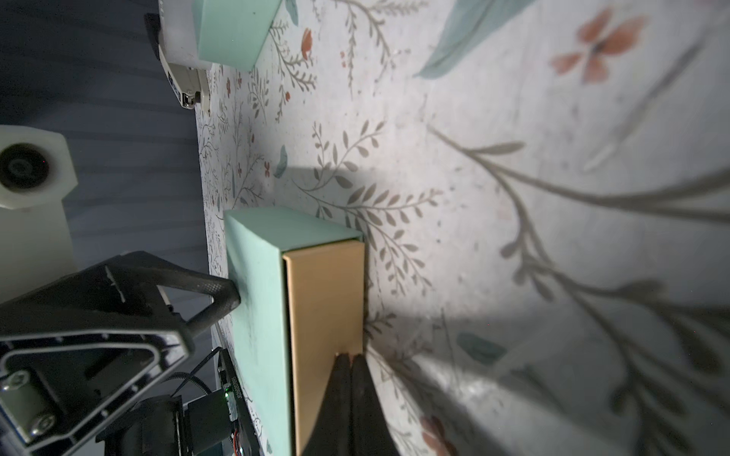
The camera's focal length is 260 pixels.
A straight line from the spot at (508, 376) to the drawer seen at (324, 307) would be 0.057 m long.
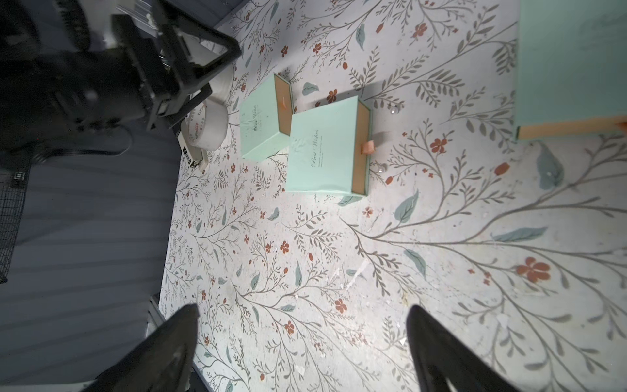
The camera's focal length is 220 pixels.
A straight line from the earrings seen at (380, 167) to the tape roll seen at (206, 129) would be 0.350 m long.
